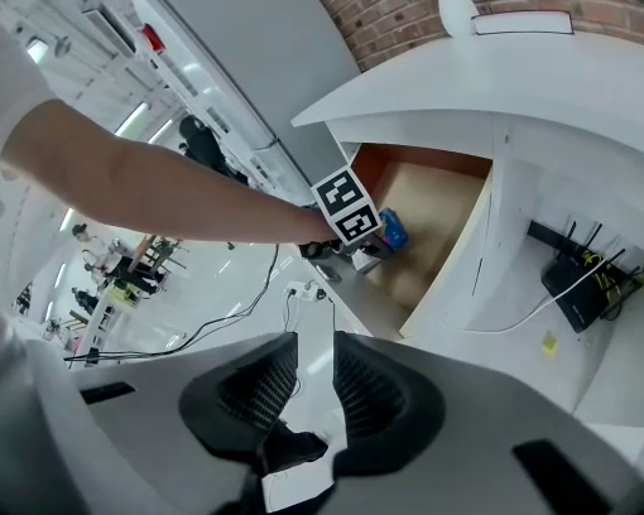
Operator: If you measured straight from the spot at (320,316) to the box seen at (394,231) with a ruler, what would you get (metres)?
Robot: 0.752 m.
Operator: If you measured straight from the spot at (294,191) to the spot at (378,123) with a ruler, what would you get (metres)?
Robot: 0.724 m.
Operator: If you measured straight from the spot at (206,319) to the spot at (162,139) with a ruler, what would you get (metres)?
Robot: 5.711 m.
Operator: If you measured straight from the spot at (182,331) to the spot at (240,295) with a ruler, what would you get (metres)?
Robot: 0.994 m.
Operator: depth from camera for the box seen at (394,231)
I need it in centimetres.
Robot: 37.6 cm.
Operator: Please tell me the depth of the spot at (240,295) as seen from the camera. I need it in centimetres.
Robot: 149.3 cm.
